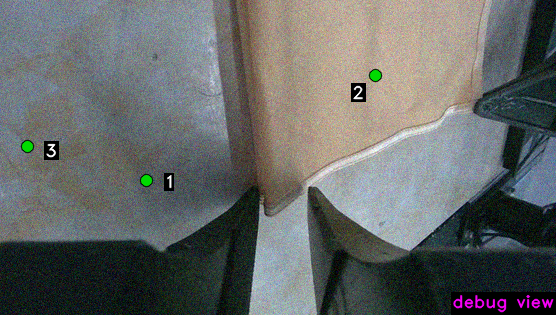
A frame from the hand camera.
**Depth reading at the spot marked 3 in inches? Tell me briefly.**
The scene depth at the spot marked 3 is 3.5 inches.

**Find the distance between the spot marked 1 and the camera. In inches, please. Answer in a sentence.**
Measured from the camera, the spot marked 1 is 4.5 inches away.

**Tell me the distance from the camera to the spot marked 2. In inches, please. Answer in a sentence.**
Seen from the camera, the spot marked 2 lies at a depth of 7.1 inches.

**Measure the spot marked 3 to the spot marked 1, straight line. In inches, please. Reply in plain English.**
Straight-line distance, the spot marked 3 to the spot marked 1: 1.5 inches.

